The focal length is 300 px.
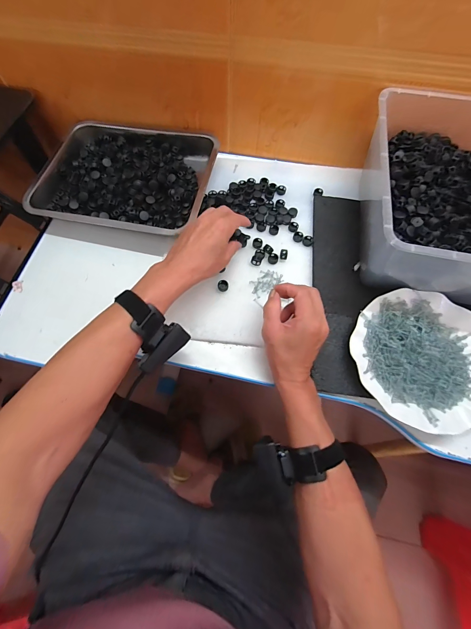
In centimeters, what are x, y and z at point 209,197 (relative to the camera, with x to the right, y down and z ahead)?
(-4.8, -21.9, 53.5)

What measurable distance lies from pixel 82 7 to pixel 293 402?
2.134 feet

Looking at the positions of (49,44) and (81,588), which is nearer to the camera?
(81,588)

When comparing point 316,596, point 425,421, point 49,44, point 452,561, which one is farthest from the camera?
point 452,561

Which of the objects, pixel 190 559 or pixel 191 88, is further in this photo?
pixel 191 88

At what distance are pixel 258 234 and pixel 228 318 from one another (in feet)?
0.53

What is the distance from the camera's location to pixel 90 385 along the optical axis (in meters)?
0.29

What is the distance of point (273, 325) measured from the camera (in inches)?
15.20

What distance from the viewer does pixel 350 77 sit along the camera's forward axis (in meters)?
0.45

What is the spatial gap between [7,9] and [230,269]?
550 millimetres

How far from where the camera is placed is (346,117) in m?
0.51

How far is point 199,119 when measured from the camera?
54.5 centimetres

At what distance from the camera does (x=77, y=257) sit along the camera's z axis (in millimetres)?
498

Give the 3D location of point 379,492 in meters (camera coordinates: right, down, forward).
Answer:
(0.287, 0.351, 0.656)

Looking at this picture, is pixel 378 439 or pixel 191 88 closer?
pixel 191 88

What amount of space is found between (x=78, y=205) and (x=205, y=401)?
74.1cm

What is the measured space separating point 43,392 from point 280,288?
29.3cm

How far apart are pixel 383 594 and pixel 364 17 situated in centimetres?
65.2

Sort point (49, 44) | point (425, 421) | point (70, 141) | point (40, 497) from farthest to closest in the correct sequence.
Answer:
point (70, 141) > point (49, 44) > point (425, 421) > point (40, 497)

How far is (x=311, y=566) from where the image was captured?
13.58 inches

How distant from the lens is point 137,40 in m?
0.45

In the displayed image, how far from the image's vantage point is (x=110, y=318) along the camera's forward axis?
324 mm

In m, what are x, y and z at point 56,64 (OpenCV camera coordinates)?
(-0.322, -0.451, 0.485)
